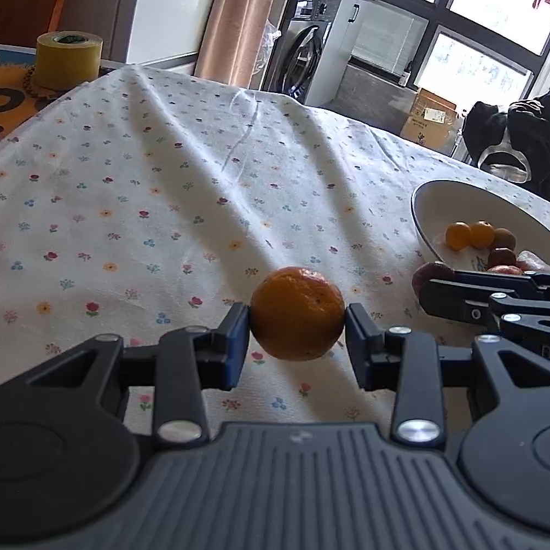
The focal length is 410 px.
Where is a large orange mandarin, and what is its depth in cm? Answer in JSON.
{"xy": [296, 311], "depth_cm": 14.4}
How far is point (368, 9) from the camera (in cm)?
253.1
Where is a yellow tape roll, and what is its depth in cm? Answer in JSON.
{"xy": [68, 56], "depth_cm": 35.9}
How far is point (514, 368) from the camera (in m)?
0.08
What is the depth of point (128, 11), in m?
0.79
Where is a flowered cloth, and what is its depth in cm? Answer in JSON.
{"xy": [140, 207], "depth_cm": 26.2}
